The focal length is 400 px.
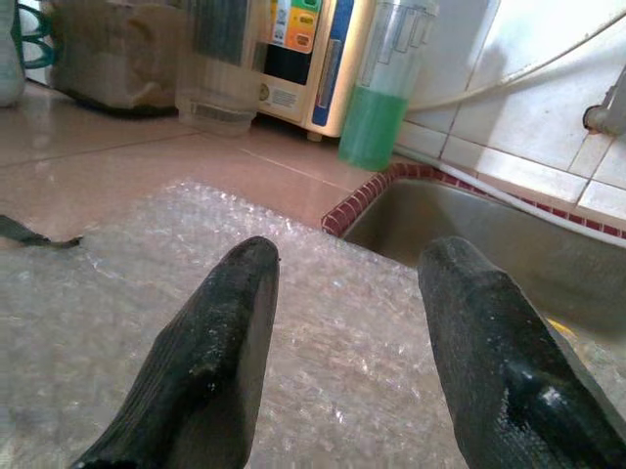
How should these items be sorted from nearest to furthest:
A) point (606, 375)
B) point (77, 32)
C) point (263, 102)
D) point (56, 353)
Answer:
1. point (56, 353)
2. point (606, 375)
3. point (77, 32)
4. point (263, 102)

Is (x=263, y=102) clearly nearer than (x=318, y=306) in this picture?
No

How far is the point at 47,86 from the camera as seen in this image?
0.428m

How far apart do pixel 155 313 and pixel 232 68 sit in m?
0.351

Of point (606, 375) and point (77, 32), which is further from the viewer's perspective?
point (77, 32)

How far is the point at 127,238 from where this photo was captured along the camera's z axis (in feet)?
0.603

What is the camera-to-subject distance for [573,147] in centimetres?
51.4

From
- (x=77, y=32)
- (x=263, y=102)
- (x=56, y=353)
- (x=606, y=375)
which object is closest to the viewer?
(x=56, y=353)

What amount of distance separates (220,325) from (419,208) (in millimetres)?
473

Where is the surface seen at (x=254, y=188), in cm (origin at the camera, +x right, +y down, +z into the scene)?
(-4.8, -3.4, 31.7)

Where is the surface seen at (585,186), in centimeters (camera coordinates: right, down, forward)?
(36.5, -5.9, 52.4)

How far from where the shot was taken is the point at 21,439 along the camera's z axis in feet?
0.327

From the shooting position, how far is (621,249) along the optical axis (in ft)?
1.468

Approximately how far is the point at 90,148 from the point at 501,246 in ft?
1.533

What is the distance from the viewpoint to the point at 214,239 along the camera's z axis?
0.199 m

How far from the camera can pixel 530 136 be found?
1.735ft

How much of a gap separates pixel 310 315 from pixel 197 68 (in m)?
0.361

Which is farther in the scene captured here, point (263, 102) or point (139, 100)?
point (263, 102)

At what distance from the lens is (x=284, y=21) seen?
426mm

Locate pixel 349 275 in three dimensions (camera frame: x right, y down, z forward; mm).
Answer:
(18, 22, 195)

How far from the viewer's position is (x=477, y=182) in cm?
49.5

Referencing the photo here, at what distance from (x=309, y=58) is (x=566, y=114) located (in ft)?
1.129

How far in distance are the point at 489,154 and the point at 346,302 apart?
0.469m
